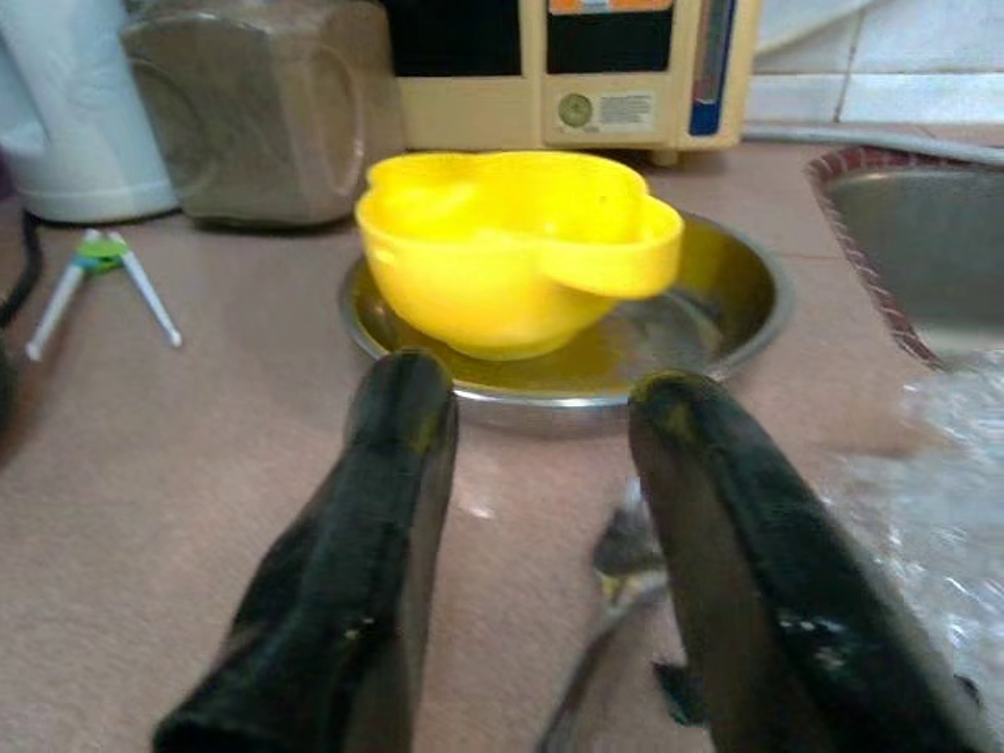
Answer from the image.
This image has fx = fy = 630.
### Pushed sideways the short way to the frame's border, which border does the shallow metal dish seen at (727, 306) hit, left or right?
Right

### If the camera had to face away from the shallow metal dish seen at (727, 306), which way would it rotate, right or left?
Left

